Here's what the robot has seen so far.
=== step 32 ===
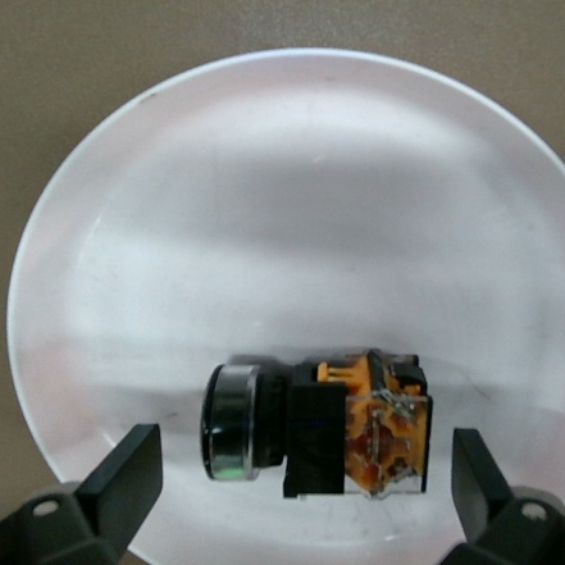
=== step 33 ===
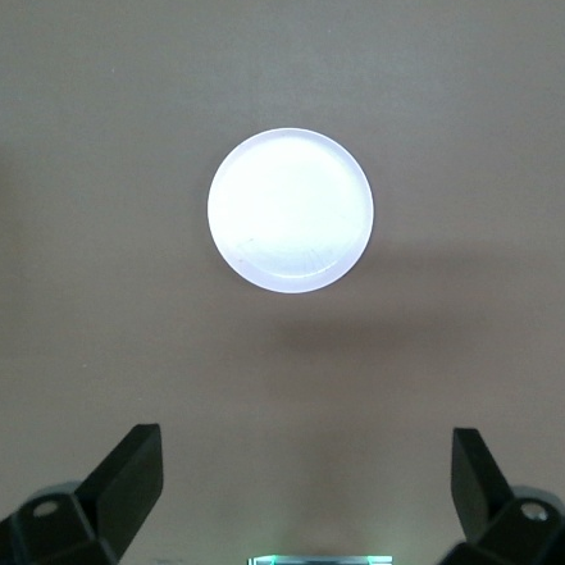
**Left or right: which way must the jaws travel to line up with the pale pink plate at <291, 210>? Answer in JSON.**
{"result": "left"}

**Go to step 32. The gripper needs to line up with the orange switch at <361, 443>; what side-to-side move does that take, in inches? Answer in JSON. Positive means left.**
{"left_in": -0.6}

